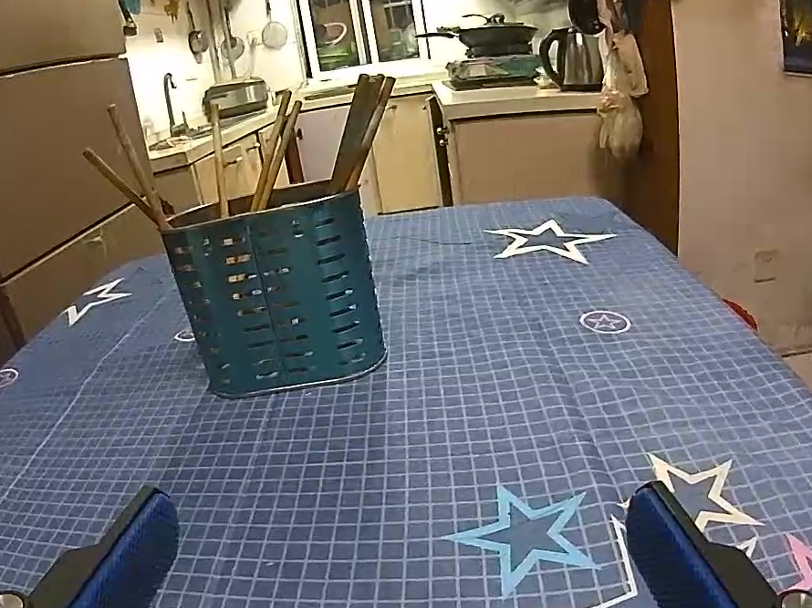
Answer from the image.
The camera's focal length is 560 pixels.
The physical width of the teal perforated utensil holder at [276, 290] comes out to 6 inches.
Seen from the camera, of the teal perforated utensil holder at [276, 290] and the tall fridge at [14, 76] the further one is the tall fridge.
